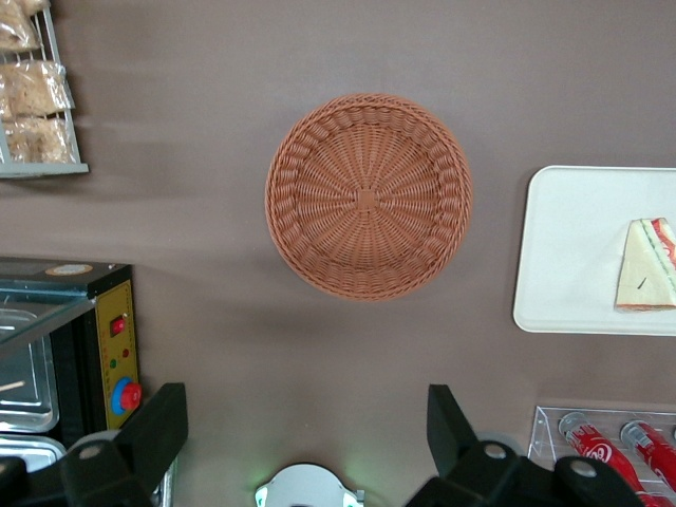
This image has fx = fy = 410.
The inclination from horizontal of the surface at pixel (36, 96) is 7 degrees.
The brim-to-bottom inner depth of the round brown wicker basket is 0.05 m.
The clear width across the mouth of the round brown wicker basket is 0.27 m.
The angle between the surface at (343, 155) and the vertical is 89 degrees.
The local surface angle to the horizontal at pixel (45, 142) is 12 degrees.
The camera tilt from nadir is 13 degrees.
